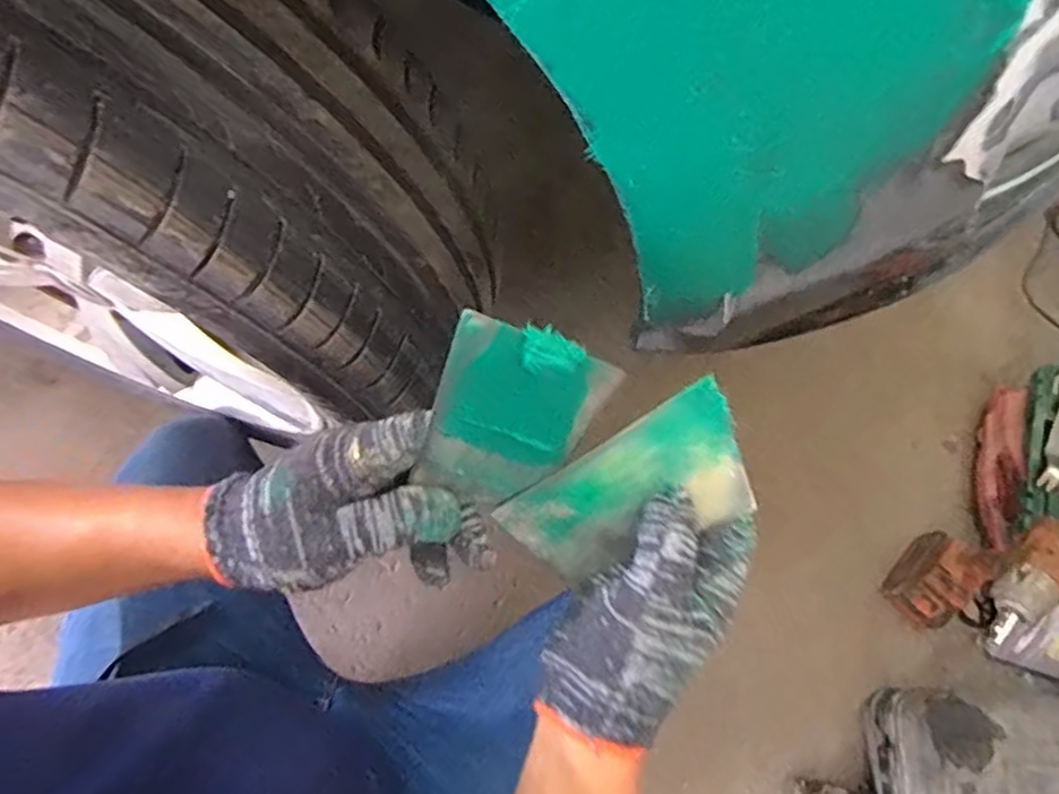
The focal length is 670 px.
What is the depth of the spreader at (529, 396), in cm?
30.2
